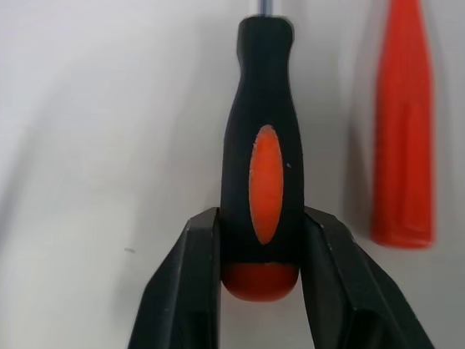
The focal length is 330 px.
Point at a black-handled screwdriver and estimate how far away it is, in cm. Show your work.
Location: (263, 167)
Edges: (224, 150), (301, 150)
Span in pixels = 301 − 224 = 77 px
Real span ≈ 2.1 cm
Distance = focal length × real span / span in pixels = 330 × 2.1 / 77 = 9.0 cm
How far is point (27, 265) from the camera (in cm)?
10.6
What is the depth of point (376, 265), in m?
0.067
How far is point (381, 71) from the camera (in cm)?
11.7
